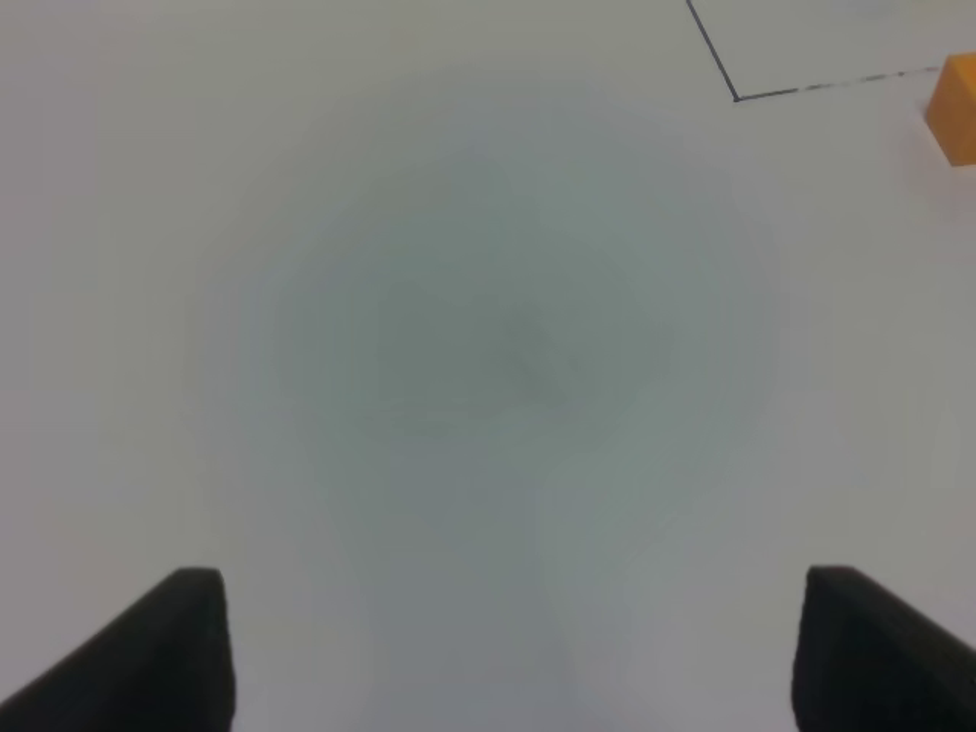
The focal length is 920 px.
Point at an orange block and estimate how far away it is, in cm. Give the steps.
Location: (952, 109)
Edge pixels: (950, 55), (950, 163)
Size in the image = 163 - 55 = 108 px
Actual size ≈ 5.3 cm
Depth = focal length * actual size / size in the image = 920 * 5.3 / 108 = 45.1 cm
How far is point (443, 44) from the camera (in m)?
0.548
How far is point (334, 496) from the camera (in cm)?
38.2
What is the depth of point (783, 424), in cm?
39.0
